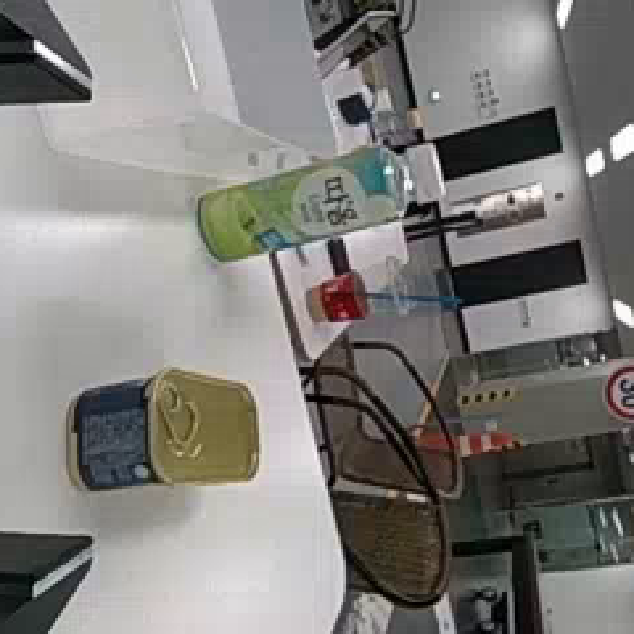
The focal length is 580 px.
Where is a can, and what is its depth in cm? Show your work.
Pixel: (165, 429)
Endpoints: (159, 373), (165, 484)
Size in pixels = sqrt((165 - 159)^2 + (484 - 373)^2) = 111 px
Actual size ≈ 5.0 cm
Distance from the camera = focal length * actual size / size in pixels = 580 * 5.0 / 111 = 26.1 cm
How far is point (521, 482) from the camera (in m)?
9.070
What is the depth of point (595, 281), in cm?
834.0
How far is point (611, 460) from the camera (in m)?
8.656
